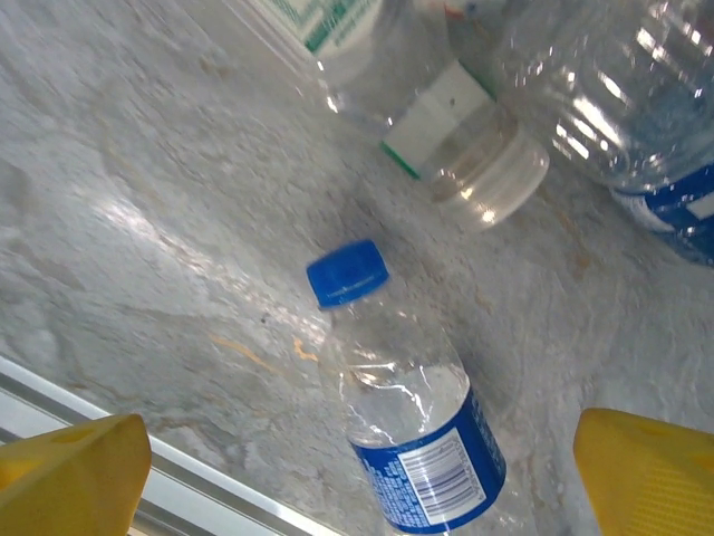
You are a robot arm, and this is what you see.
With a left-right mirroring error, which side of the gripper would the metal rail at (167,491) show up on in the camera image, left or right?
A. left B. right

B

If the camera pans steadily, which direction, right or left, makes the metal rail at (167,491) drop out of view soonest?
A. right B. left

A

